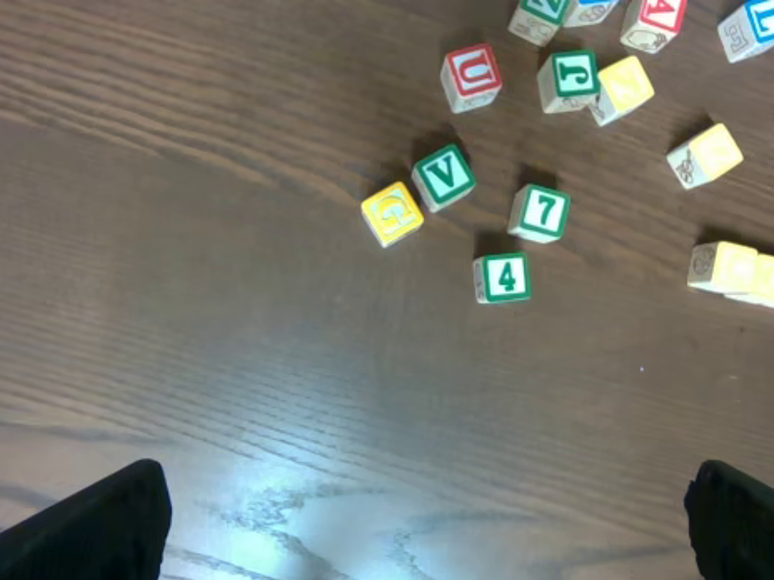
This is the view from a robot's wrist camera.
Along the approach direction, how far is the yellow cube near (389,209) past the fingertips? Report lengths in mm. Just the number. 261
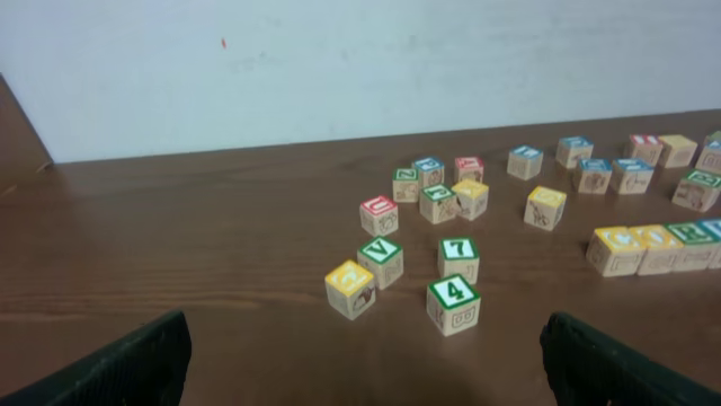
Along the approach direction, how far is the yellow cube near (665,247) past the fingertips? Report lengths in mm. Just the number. 181
